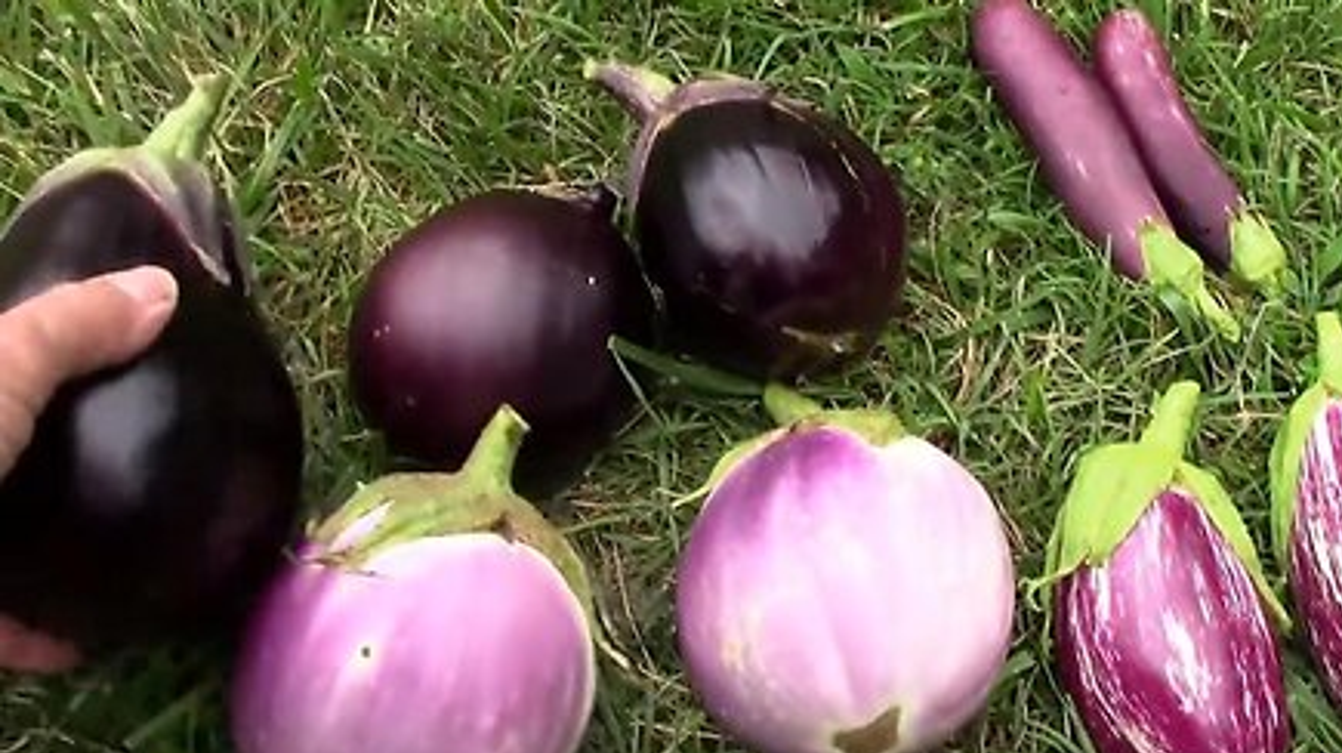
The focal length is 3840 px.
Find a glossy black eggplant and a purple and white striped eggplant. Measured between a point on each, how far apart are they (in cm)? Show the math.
Glossy black eggplant: pixel (760, 223), depth ≈ 139.7 cm
Purple and white striped eggplant: pixel (1167, 624), depth ≈ 138.2 cm
Gap across the image ≈ 20.6 cm
Depth gap = 139.7 - 138.2 = 1.5 cm
Distance = √(gap across the image² + depth gap²) = √(20.6² + 1.5²) = 20.7 cm
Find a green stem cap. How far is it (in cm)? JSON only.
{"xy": [1183, 276], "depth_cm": 148.8}
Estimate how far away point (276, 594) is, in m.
1.36
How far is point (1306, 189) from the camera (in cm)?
153.2
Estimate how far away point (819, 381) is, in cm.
146.7
